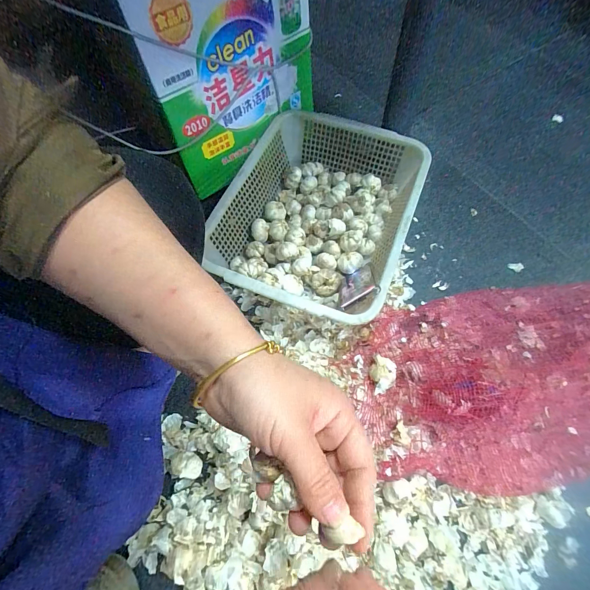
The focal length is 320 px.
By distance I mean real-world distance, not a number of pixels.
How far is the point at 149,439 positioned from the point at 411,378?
18.58 inches

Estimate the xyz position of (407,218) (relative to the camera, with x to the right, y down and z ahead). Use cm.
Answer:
(22.0, -14.9, 62.7)

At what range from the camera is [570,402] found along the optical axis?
57.0 cm

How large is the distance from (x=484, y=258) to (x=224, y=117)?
66.0 centimetres

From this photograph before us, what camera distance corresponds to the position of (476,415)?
53.0 cm

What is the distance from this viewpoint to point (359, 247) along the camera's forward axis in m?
0.715

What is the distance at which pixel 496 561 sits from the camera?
1.646 ft

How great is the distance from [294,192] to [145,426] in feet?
1.998

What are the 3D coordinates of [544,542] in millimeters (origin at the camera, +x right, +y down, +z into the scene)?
(400, 397, 513)

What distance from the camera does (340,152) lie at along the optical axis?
0.800m

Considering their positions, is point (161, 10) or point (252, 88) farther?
point (252, 88)

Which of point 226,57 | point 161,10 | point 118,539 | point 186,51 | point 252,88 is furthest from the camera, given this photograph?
point 252,88

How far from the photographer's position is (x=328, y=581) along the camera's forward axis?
157 mm

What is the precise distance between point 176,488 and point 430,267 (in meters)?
0.681

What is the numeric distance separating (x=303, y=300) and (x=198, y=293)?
36.7 centimetres

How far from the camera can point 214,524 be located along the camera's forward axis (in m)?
0.515

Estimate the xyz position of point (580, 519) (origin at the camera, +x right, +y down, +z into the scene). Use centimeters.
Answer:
(46.4, 36.6, 52.1)

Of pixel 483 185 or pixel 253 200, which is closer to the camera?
pixel 253 200

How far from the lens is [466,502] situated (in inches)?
21.03

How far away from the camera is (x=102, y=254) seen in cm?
20.6

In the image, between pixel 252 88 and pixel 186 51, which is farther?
pixel 252 88

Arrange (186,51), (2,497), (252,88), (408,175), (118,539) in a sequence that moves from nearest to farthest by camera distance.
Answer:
(2,497) → (118,539) → (186,51) → (252,88) → (408,175)

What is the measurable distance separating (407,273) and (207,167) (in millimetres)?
526
